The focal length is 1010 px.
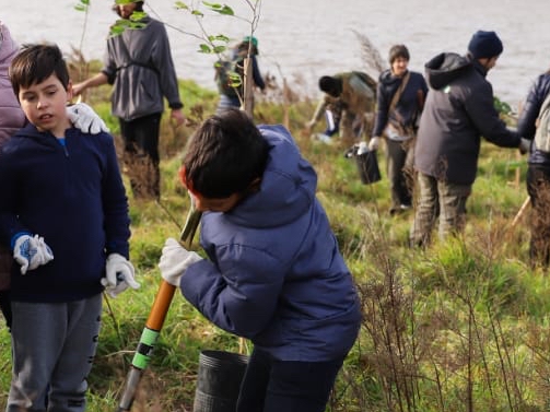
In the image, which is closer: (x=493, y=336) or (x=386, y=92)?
(x=493, y=336)

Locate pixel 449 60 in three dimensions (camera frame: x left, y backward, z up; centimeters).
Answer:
(-119, -695, 99)

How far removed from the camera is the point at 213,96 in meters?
16.3

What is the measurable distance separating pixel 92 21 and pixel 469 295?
39555mm

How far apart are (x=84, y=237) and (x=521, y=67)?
110 feet

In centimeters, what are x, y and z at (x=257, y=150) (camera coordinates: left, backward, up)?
(5, -278, 15)

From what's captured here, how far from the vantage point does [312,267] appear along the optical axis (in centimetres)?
288

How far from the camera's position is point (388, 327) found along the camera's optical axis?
3765mm

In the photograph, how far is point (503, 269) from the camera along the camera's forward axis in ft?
19.9

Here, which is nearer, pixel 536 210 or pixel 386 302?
pixel 386 302

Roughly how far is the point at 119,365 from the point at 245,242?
1881 millimetres

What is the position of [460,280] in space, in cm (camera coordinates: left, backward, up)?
(-108, -590, -43)

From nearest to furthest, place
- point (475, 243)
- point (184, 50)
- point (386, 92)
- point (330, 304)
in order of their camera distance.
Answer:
point (330, 304) → point (475, 243) → point (386, 92) → point (184, 50)

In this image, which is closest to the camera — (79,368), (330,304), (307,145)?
(330,304)

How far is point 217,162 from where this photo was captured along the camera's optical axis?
2722 mm

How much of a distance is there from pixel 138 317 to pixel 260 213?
205 centimetres

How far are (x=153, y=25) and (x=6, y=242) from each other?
4.06 metres

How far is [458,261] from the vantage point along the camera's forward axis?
6115 millimetres

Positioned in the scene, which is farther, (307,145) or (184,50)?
(184,50)

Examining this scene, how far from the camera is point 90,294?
3.44 meters

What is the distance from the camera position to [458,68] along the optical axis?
680 cm

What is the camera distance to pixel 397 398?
3.72 m

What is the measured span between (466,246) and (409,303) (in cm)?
263
